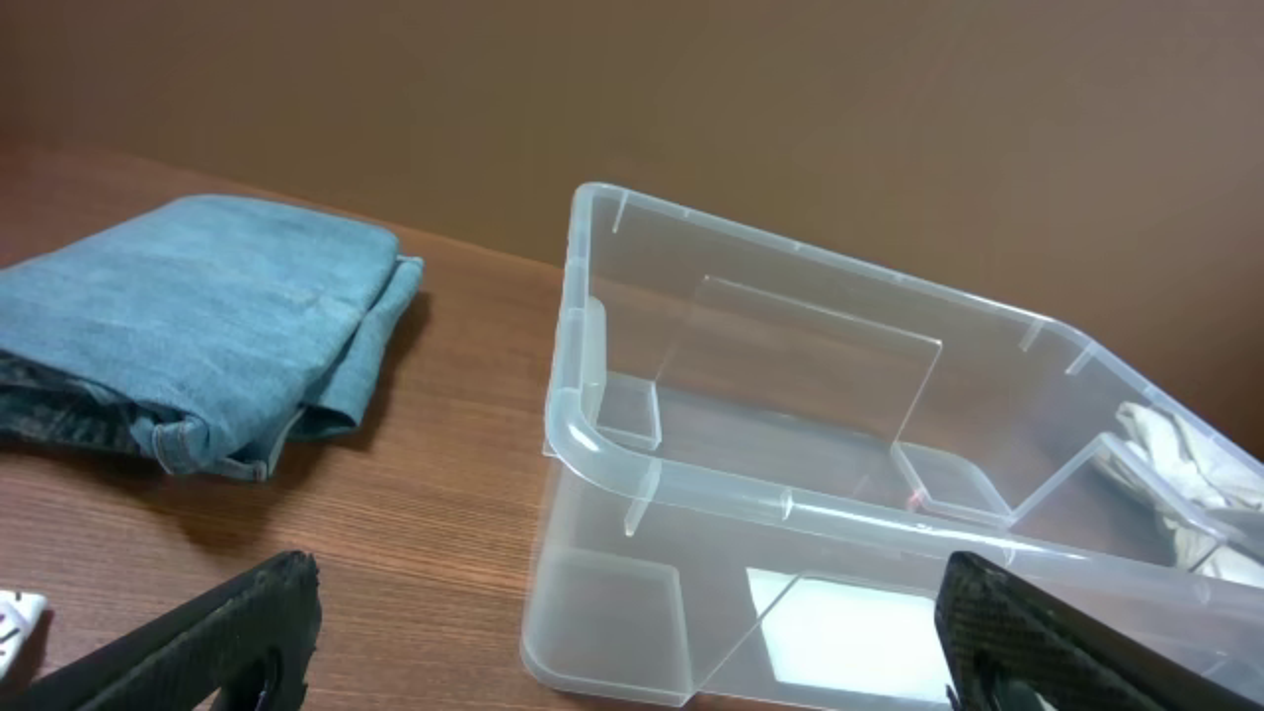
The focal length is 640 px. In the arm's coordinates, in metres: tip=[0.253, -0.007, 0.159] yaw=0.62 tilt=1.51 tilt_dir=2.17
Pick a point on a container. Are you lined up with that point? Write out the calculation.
Container: pixel (826, 423)
Where the gripper would land, going straight down: below the picture
Offset right in the picture ≈ 0.207 m
Offset up in the picture ≈ 0.341 m
Picture right, in the arm's axes = (cos(yaw), sin(yaw)) = (cos(0.62), sin(0.62)) = (0.814, 0.581)
Picture up, in the arm's axes = (-sin(yaw), cos(yaw)) = (-0.581, 0.814)
Move = offset right × picture right + offset up × picture up = 0.207 × (0.814, 0.581) + 0.341 × (-0.581, 0.814) = (-0.030, 0.398) m
New position = tip + move = (0.253, -0.007) + (-0.030, 0.398) = (0.223, 0.391) m
Length of the move = √((-0.030)² + 0.398²) = 0.399 m
Lined up (within 0.02 m)? 0.399 ≥ 0.02, so no
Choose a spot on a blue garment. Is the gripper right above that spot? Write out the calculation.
Blue garment: pixel (194, 326)
Where the gripper would land, going straight down: below the picture
Offset right in the picture ≈ -0.184 m
Offset up in the picture ≈ 0.207 m
Picture right, in the arm's axes = (cos(yaw), sin(yaw)) = (cos(0.62), sin(0.62)) = (0.814, 0.581)
Picture up, in the arm's axes = (-sin(yaw), cos(yaw)) = (-0.581, 0.814)
Move = offset right × picture right + offset up × picture up = -0.184 × (0.814, 0.581) + 0.207 × (-0.581, 0.814) = (-0.270, 0.062) m
New position = tip + move = (0.253, -0.007) + (-0.270, 0.062) = (-0.017, 0.055) m
Length of the move = √((-0.270)² + 0.062²) = 0.277 m
Lined up (within 0.02 m)? 0.277 ≥ 0.02, so no
